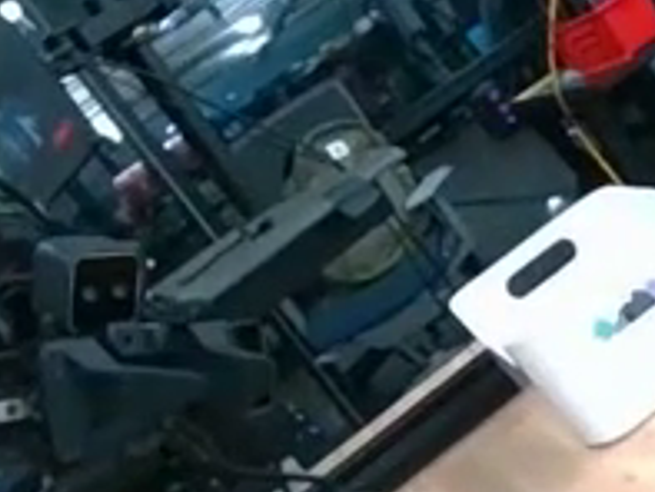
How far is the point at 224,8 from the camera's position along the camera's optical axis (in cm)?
431.9

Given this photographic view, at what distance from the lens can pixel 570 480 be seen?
0.57 meters

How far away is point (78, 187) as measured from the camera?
1372 millimetres

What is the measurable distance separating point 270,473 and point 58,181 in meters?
0.74

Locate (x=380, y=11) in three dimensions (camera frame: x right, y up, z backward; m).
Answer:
(0.230, 0.911, -4.369)

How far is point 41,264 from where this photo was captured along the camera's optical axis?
0.64m

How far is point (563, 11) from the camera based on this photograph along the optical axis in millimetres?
2643

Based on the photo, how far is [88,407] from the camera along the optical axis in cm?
57.6

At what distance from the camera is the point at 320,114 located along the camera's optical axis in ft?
12.47

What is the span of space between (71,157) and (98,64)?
1.085 feet

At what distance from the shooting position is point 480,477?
660 mm

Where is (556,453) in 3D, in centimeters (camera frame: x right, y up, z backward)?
(13.4, -12.2, -61.4)

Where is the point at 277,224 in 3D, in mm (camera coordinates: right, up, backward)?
(-55, 25, -1407)

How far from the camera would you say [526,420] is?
68.7 centimetres

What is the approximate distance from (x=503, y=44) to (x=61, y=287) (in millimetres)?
3971

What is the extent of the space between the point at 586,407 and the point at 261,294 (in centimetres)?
73.7
